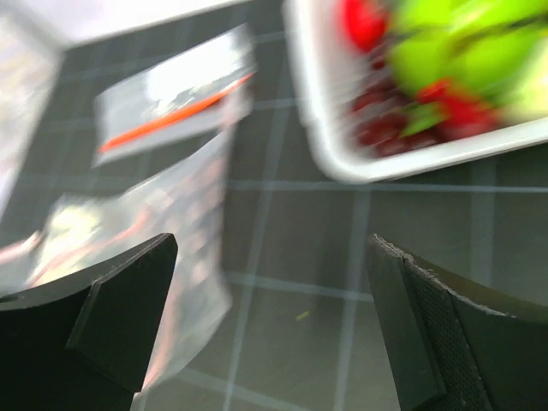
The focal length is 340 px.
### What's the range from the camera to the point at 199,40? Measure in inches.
About 20.1 in from the camera.

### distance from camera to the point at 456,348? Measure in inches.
3.0 in.

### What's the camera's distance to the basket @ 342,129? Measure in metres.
Around 0.270 m.

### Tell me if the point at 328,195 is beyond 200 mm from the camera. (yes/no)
Yes

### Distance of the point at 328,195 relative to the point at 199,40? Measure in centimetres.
Best guess: 33.7 cm.

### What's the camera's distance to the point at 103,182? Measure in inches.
It's about 19.6 in away.

